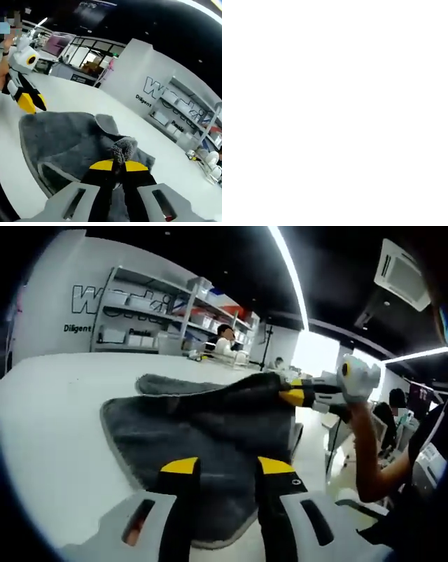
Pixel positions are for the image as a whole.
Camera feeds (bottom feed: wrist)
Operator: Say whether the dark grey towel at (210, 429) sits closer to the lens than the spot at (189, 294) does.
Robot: Yes.
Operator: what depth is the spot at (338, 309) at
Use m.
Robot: I'd estimate 2.634m.
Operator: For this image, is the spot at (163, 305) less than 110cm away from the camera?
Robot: No.
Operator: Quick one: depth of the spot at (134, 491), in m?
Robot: Depth: 0.106m.
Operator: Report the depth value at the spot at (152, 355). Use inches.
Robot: About 41.1in.
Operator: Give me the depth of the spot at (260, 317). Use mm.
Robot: Around 5432mm.
